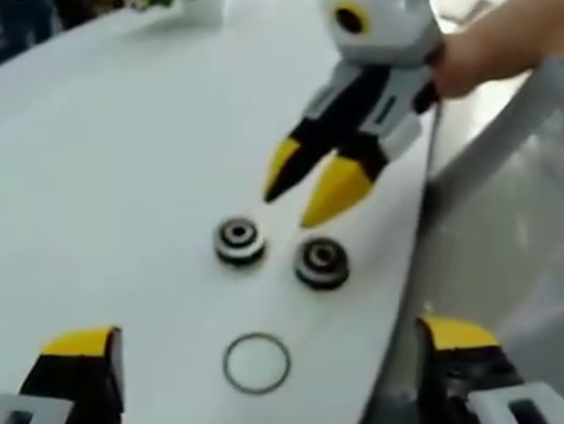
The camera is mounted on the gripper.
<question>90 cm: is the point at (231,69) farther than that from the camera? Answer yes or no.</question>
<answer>No</answer>
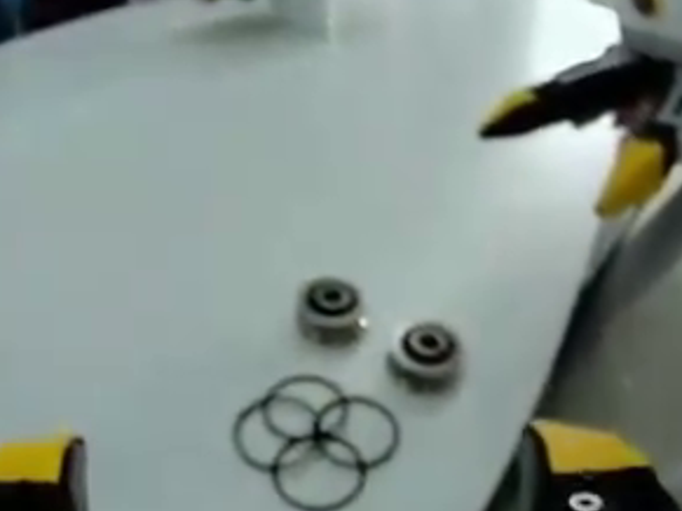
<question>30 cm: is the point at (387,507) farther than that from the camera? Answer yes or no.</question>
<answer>No</answer>
